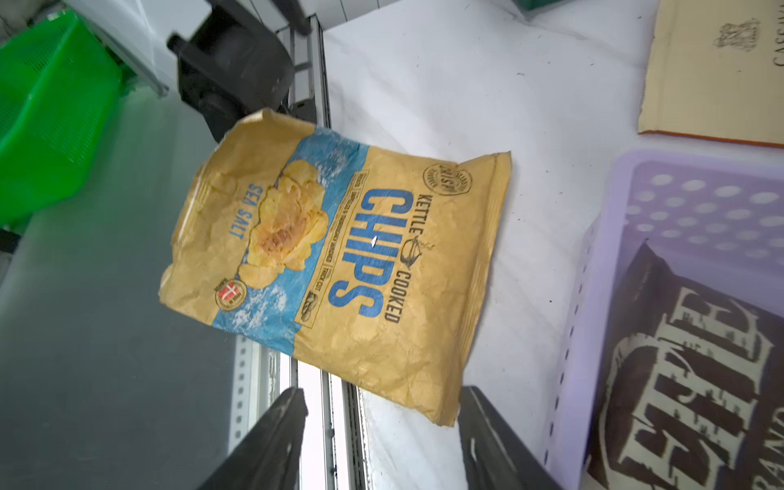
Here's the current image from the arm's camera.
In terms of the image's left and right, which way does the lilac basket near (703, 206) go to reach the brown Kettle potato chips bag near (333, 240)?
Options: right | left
left
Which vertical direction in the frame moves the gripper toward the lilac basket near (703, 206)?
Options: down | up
up
